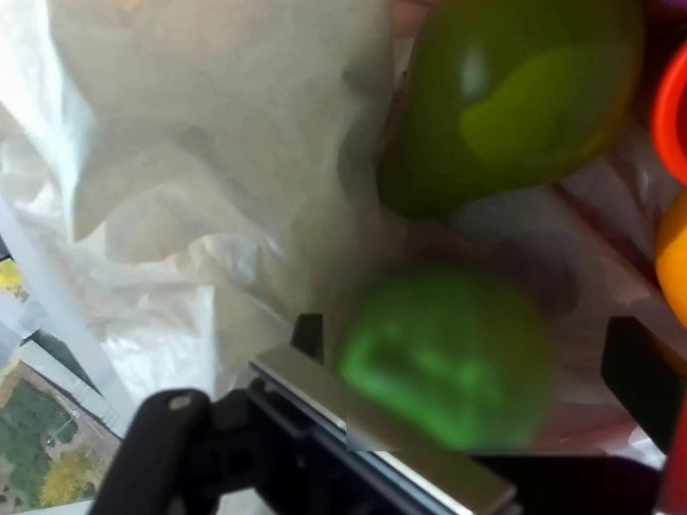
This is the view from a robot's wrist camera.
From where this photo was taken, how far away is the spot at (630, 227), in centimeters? 18.6 centimeters.
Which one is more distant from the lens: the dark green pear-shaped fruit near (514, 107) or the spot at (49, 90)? The dark green pear-shaped fruit near (514, 107) is further.
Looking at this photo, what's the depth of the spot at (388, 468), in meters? The depth is 0.079 meters.
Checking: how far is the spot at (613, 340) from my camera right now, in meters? The camera is 0.153 meters from the spot at (613, 340).
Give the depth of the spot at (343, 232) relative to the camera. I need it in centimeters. I'd estimate 16.2 centimeters.
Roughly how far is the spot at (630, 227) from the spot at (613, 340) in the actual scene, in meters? Looks like 0.055 meters.
